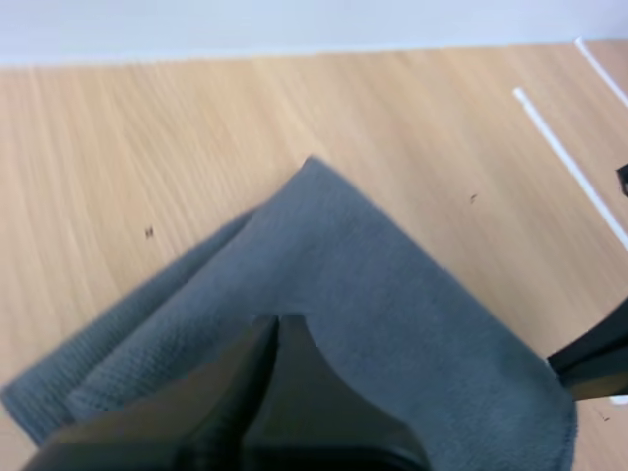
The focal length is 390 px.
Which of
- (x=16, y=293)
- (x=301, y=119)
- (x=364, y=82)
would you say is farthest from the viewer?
(x=364, y=82)

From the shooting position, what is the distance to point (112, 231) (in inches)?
8.03

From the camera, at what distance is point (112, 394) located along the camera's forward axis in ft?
0.469

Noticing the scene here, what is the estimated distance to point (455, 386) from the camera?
19.8cm

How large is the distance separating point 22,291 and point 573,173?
40.4 centimetres

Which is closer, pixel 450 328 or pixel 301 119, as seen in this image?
pixel 450 328

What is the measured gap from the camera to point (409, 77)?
332 mm

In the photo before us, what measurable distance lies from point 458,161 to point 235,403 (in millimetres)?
278

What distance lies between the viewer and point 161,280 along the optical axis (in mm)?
194

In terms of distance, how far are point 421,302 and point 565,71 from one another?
1.190ft

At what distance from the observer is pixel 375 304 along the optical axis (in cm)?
20.8

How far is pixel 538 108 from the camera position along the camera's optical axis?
367mm

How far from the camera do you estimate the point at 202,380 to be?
7.8 centimetres

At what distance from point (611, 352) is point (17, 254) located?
264mm

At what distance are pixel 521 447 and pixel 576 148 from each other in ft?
0.944

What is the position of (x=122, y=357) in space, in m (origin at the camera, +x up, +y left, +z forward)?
(-0.047, 0.074, 0.151)

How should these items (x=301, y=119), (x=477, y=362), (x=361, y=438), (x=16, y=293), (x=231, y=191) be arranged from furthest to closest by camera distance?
(x=301, y=119), (x=231, y=191), (x=477, y=362), (x=16, y=293), (x=361, y=438)

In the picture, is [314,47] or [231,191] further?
[314,47]

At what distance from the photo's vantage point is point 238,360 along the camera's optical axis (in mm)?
88

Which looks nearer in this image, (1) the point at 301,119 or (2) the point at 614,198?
(1) the point at 301,119

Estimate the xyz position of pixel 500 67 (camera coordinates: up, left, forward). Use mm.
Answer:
(168, -186, 379)

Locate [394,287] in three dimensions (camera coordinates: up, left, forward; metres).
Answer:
(-0.029, -0.045, 0.216)

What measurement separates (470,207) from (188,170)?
0.647ft
